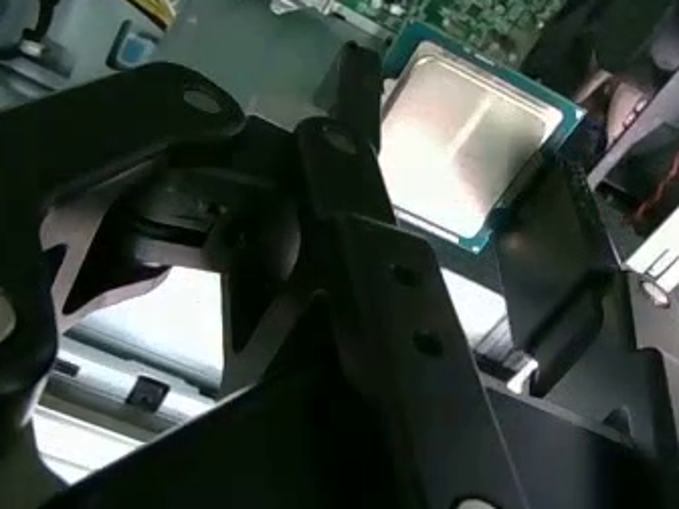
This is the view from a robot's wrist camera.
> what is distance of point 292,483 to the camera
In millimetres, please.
Looks like 71 millimetres.
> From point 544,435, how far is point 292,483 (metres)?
Roughly 0.030 metres in a straight line.
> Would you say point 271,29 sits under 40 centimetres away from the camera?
Yes
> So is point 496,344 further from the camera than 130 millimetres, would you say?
Yes
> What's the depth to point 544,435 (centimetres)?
It's roughly 8.6 centimetres from the lens.
